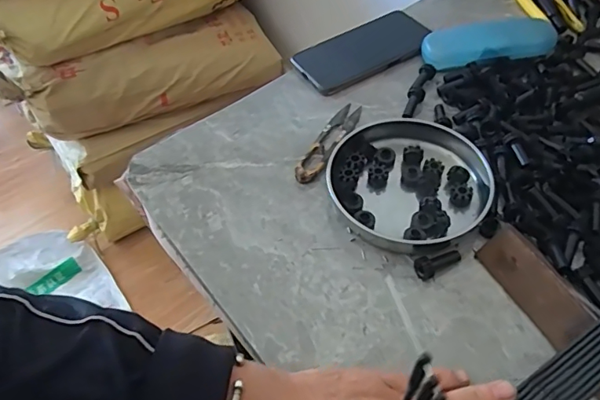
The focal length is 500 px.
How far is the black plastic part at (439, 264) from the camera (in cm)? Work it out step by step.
Edge pixels: (415, 272), (458, 250)
Physical size across the line of sight ≈ 4.0 cm
Apparent size = √((458 − 415)² + (272 − 250)²) = 48 px
Distance from the camera = focal length × physical size / apparent size = 500 × 4.0 / 48 = 41.7 cm
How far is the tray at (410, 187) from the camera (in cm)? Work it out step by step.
Edge pixels: (326, 186), (494, 186)
Physical size across the line of sight ≈ 15.3 cm
Apparent size = 494 − 326 = 168 px
Distance from the camera = focal length × physical size / apparent size = 500 × 15.3 / 168 = 45.5 cm
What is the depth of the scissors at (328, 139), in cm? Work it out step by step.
Edge pixels: (358, 106), (300, 184)
Physical size across the line of sight ≈ 9.7 cm
Apparent size = √((358 − 300)² + (184 − 106)²) = 97 px
Distance from the camera = focal length × physical size / apparent size = 500 × 9.7 / 97 = 50.0 cm
